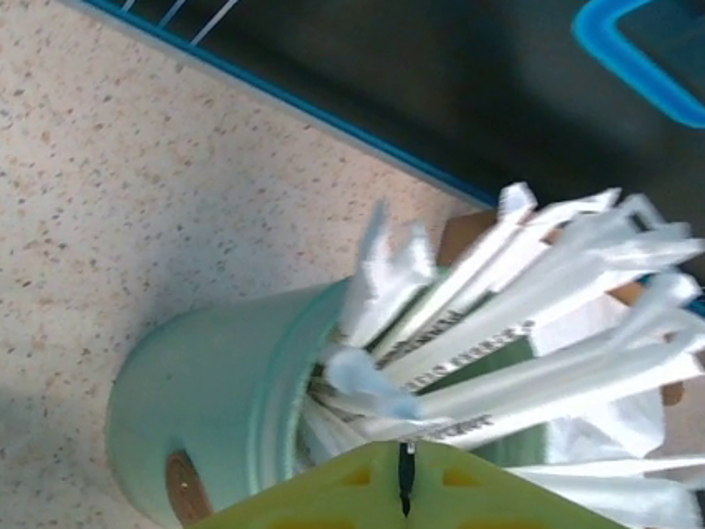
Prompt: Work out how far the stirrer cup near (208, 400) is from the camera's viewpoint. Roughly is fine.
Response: Around 21 cm.

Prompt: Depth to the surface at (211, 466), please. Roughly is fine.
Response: Around 20 cm.

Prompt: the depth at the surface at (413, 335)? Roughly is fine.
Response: Around 21 cm.

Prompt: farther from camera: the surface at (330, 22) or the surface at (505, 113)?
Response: The surface at (505, 113).

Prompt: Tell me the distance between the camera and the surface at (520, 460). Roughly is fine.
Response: Around 21 cm.

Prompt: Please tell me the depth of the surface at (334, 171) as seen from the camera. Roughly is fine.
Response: Around 38 cm.

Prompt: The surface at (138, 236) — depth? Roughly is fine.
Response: Around 31 cm.

